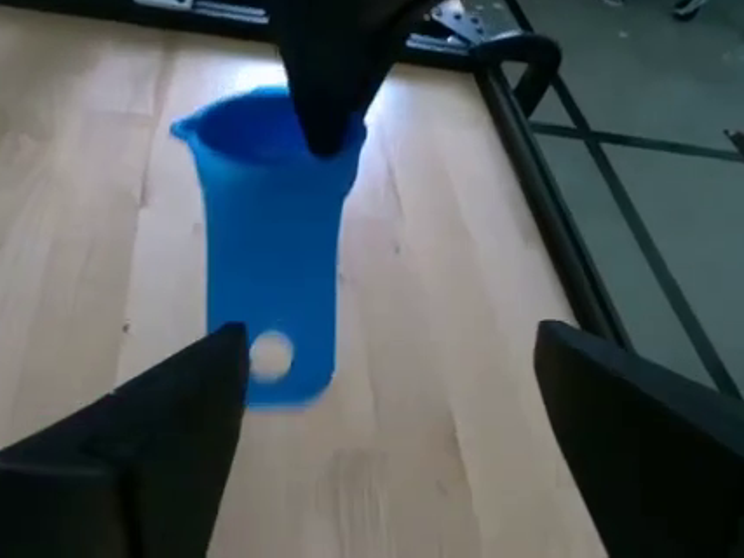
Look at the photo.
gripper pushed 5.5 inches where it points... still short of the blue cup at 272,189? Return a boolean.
false

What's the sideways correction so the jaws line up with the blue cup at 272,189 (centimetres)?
left by 2.9

